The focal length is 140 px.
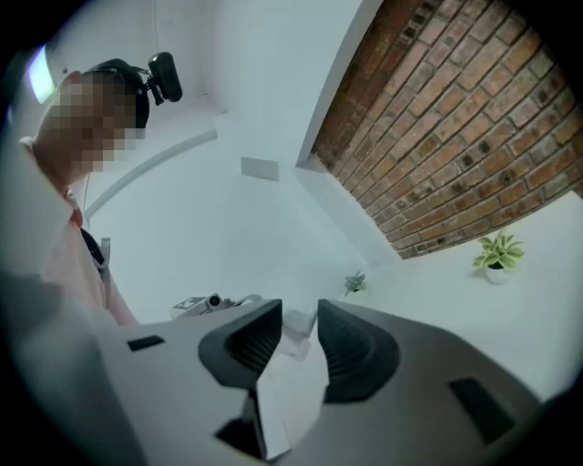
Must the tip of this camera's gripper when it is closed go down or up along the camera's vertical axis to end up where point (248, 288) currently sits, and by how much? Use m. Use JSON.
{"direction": "down", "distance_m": 0.211}

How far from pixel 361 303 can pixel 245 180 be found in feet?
2.83

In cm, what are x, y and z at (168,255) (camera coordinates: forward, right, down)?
(54.6, -64.0, 11.8)

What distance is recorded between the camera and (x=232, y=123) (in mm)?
755

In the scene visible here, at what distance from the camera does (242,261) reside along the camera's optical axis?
0.63 metres

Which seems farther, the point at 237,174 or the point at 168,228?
the point at 237,174

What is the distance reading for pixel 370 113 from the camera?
1.299ft

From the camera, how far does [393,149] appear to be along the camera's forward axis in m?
0.42

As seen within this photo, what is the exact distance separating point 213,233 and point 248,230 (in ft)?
0.59

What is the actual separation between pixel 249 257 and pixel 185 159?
0.84 m

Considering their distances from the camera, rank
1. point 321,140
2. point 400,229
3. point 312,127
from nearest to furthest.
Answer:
point 312,127
point 400,229
point 321,140

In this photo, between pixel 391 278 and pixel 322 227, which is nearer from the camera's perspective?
pixel 391 278

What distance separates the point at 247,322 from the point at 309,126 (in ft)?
2.19

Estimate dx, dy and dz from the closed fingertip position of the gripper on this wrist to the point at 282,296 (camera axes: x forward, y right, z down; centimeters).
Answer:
(50.9, -5.4, 25.2)

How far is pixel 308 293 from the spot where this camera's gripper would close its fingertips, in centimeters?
59.9

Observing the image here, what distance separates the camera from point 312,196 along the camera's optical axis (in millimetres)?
673

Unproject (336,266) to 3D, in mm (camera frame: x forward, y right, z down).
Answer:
(730, 224, 189)

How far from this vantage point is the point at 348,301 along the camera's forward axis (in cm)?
48.7

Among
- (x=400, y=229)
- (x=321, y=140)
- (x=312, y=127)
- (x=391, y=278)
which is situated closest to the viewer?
(x=391, y=278)

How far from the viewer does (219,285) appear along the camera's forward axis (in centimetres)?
56.6

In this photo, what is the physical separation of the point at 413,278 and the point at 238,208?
0.81 m

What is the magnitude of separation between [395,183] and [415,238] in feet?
0.91

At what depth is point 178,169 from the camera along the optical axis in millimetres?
714

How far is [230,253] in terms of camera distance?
0.63 meters

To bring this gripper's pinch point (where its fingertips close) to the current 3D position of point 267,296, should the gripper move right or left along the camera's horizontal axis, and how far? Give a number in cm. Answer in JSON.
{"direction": "left", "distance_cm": 12.5}

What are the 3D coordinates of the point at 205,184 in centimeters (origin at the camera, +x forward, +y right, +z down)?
(72.4, -54.7, -28.9)
